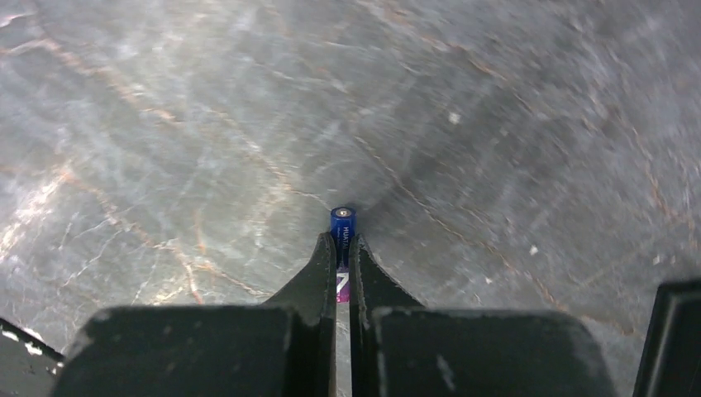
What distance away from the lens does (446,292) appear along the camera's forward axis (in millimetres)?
168

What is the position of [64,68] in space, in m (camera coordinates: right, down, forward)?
(-0.102, -0.047, 0.127)

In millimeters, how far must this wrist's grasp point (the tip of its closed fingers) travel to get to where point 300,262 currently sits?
26

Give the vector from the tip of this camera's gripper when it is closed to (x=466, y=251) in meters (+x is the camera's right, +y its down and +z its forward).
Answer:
(0.054, 0.006, 0.009)

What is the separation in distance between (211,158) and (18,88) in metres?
0.072

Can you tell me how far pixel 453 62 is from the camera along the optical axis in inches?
4.96

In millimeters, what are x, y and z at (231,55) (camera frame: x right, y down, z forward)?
(-41, -51, 125)

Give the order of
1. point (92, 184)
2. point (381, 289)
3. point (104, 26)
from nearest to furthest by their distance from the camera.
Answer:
point (381, 289)
point (104, 26)
point (92, 184)

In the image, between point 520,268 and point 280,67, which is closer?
point 280,67

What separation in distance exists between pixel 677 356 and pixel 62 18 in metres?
0.293

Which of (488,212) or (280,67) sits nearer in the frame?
(280,67)

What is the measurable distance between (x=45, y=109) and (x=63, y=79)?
0.048ft

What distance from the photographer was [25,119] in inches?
5.30

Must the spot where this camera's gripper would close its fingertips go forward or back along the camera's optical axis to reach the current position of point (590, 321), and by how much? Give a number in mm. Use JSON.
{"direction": "forward", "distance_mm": 26}

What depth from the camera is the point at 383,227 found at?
0.153 meters

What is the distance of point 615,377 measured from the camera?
0.629 ft

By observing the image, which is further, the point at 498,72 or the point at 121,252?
the point at 121,252

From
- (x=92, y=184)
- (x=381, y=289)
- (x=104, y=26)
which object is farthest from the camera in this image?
(x=92, y=184)

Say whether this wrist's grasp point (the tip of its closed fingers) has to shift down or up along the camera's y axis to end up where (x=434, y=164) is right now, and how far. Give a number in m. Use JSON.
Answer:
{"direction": "up", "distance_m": 0.031}

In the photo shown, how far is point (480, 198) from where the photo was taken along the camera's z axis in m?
0.148

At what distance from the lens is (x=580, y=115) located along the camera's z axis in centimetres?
13.4

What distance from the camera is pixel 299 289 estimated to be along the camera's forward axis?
0.087 metres

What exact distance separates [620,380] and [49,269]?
295 millimetres

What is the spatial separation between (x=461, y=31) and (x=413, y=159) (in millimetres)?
48

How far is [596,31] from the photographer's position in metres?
0.122

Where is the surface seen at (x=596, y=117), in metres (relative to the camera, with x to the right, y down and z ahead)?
(0.094, -0.031, 0.134)

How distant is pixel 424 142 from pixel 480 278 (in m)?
0.071
